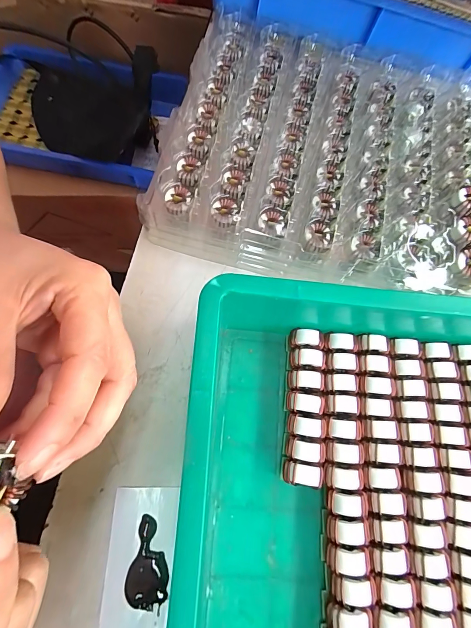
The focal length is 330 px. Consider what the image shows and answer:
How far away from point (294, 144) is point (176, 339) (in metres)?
0.207

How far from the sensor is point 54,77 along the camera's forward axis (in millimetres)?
612

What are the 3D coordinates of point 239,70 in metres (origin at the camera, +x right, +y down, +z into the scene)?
(0.004, -0.242, 0.307)

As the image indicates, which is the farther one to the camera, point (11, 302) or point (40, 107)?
point (40, 107)

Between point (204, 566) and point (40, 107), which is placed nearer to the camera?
point (204, 566)

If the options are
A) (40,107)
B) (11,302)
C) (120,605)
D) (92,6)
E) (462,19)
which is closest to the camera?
(11,302)

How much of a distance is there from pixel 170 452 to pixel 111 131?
602 mm

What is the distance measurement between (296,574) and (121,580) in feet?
0.372

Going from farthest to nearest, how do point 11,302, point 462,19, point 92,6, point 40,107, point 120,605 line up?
point 40,107 > point 92,6 > point 462,19 > point 120,605 > point 11,302

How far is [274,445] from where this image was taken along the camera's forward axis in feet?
0.833

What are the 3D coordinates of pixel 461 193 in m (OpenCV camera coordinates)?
(0.200, -0.108, 0.277)

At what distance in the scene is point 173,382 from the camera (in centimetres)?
26.3

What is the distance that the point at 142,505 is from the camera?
0.240 meters

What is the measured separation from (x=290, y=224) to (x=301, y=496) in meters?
0.206

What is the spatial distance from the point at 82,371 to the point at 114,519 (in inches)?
6.45

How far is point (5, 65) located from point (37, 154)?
0.231 metres

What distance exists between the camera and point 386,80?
0.326 m

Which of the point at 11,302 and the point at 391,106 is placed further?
the point at 391,106

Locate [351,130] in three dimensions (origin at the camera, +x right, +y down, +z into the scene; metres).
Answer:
(0.113, -0.179, 0.302)

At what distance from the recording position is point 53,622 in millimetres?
221

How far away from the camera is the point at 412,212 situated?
0.283 metres

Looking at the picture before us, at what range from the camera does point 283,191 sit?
281 mm

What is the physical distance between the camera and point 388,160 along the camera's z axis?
0.297 m
